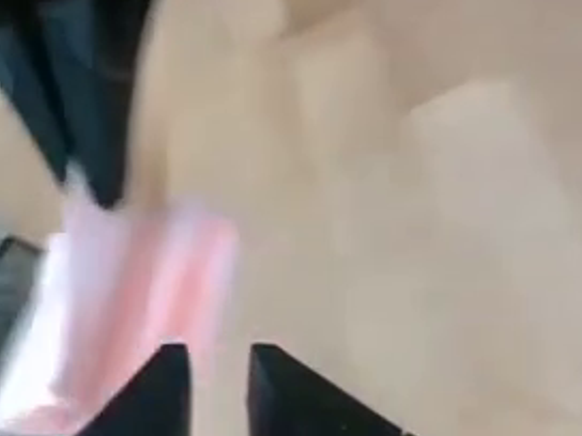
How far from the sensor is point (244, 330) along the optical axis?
32.7 centimetres

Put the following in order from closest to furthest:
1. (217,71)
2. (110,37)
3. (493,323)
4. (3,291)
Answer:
(110,37)
(493,323)
(3,291)
(217,71)

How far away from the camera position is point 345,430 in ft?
0.256

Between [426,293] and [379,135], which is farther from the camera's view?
[379,135]

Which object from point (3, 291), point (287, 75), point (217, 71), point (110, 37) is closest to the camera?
point (110, 37)

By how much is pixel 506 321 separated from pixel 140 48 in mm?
166

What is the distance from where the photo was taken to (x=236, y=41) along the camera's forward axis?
0.466 metres

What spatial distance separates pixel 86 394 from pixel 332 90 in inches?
10.24

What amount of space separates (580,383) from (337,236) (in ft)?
0.398

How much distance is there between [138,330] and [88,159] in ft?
0.159

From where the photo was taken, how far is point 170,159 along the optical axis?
43.2 cm

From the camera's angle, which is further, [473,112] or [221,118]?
[221,118]

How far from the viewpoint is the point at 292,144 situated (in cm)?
38.3

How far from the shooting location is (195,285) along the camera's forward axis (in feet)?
0.642

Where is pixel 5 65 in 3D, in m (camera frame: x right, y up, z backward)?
(-0.078, 0.043, -0.182)

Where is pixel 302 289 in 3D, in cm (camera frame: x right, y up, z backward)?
(0.4, -3.3, -32.5)

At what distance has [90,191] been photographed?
186 mm

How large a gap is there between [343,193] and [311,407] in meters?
0.264

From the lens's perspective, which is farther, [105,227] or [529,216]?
[529,216]

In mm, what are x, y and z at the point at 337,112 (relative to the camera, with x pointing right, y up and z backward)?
(22, 55, -380)

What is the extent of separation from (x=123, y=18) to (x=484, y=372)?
176 millimetres

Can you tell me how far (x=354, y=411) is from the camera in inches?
3.34

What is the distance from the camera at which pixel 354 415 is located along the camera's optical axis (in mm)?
83
